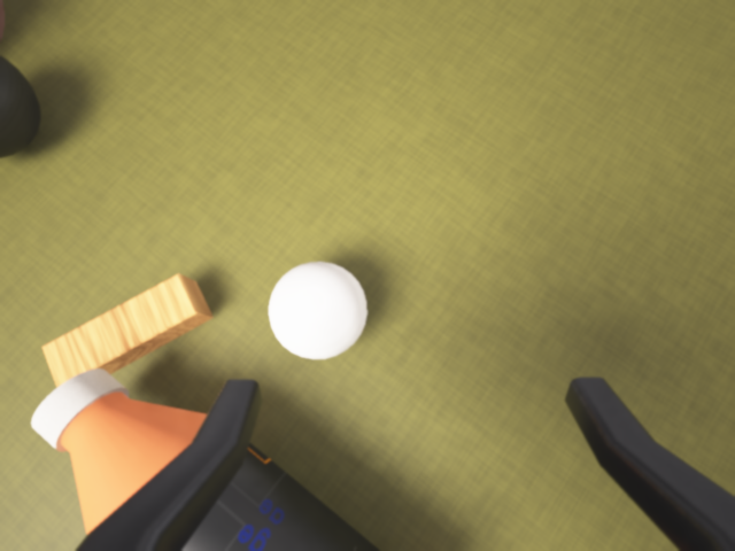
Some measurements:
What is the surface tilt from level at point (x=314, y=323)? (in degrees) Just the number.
23
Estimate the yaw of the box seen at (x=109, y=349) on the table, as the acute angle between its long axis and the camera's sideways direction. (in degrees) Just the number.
30
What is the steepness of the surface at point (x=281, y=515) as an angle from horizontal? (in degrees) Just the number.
55
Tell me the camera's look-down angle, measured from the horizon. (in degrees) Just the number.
77
